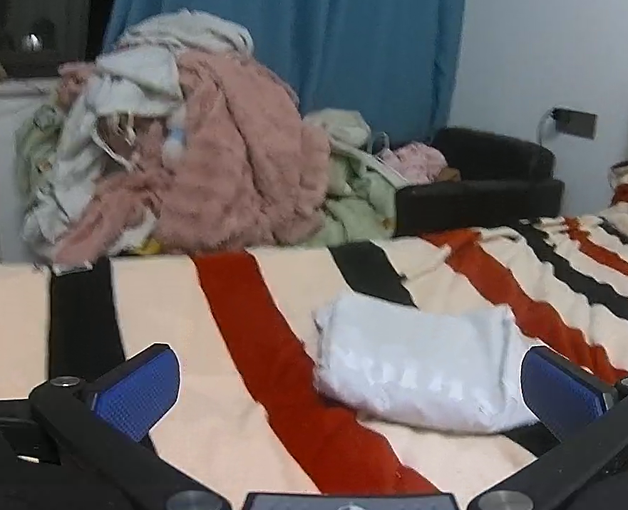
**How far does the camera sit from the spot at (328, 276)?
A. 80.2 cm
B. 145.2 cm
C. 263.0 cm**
A.

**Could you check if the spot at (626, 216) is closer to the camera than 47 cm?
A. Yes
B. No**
B.

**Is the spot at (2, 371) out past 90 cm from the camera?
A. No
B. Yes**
A.

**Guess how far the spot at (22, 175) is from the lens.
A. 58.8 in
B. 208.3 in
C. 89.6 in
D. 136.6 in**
A.

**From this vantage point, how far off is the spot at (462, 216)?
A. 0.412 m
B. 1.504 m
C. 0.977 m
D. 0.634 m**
B.

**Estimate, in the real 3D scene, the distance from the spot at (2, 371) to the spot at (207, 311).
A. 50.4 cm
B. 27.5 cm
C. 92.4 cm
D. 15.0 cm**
B.

